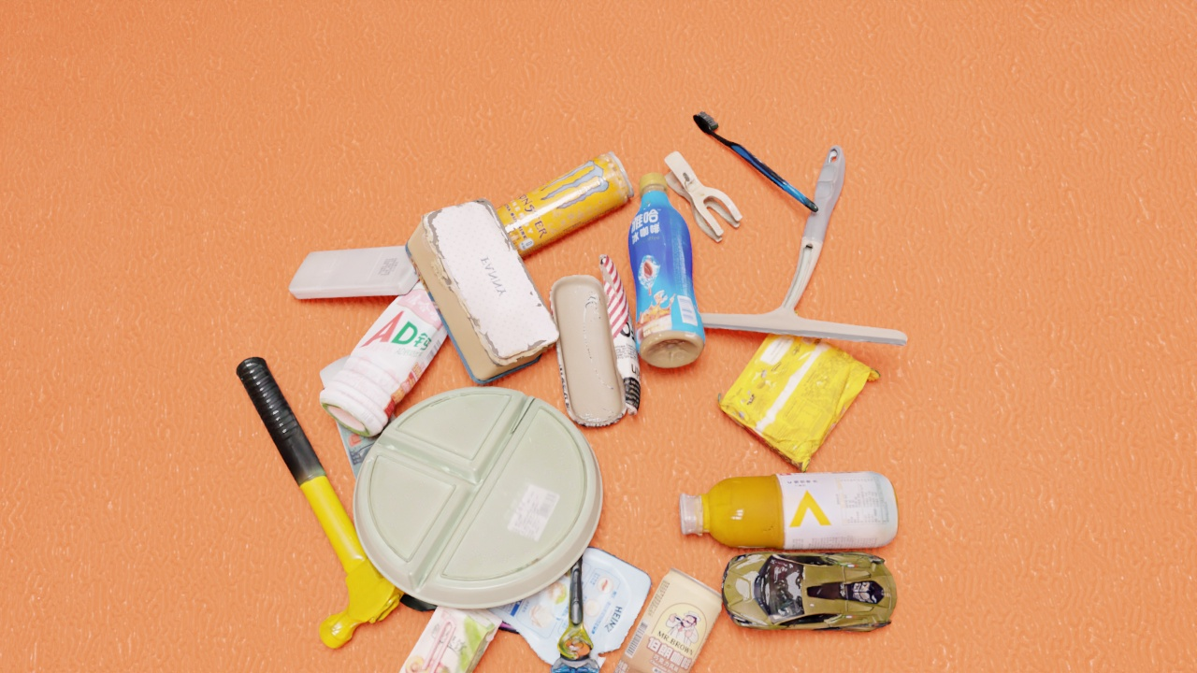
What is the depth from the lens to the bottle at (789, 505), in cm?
77.4
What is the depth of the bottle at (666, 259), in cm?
85.5
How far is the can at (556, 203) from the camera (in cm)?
89.9
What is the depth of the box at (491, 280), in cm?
84.4
